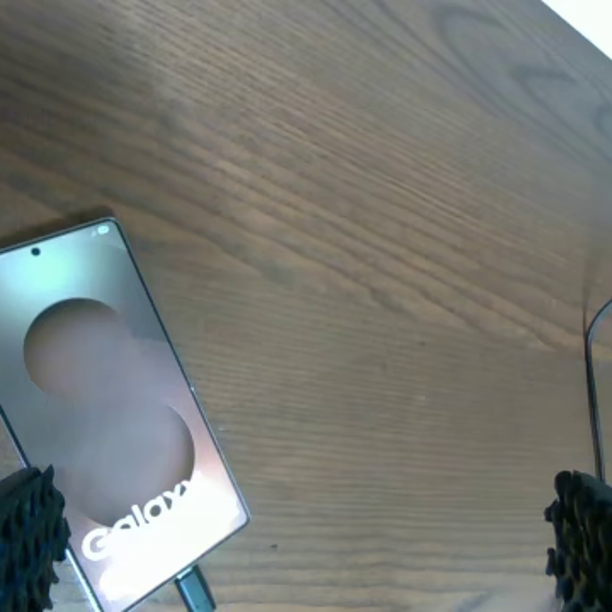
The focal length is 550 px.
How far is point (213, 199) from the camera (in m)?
0.300
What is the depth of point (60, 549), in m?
0.093
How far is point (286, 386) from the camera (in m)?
0.309
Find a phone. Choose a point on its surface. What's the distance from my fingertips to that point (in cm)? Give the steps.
Where the fingertips would meet: at (315, 502), depth: about 9.5 cm
Phone: at (50, 303), depth: about 23.7 cm
Ahead = object depth - fingertip depth = 23.7 - 9.5 = 14.2 cm
Right of the fingertips: about -11.5 cm
Down from the fingertips: about -3.5 cm
Straight-line distance = sqrt(ahead^2 + right^2 + down^2) = sqrt(14.2^2 + (-11.5)^2 + (-3.5)^2) = 18.6 cm
